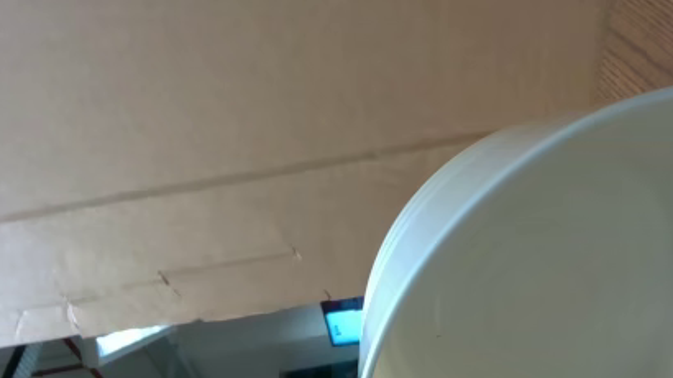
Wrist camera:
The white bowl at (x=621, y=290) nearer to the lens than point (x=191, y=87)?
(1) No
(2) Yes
(2)
